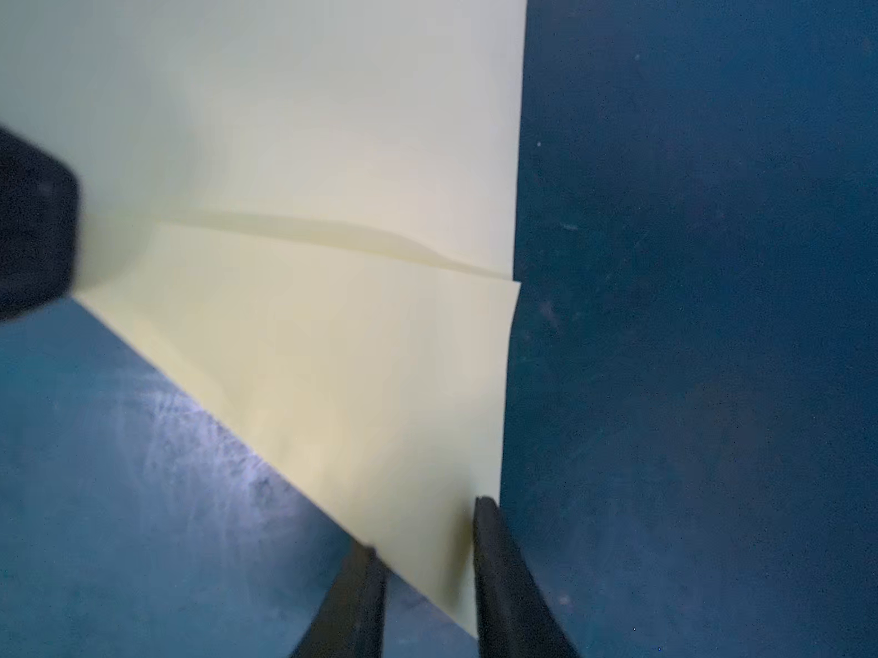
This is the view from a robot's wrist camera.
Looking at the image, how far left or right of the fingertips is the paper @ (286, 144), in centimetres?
3.0 centimetres left.
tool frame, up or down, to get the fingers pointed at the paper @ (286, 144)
Up.
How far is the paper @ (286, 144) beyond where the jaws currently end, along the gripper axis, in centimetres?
3.4 centimetres.
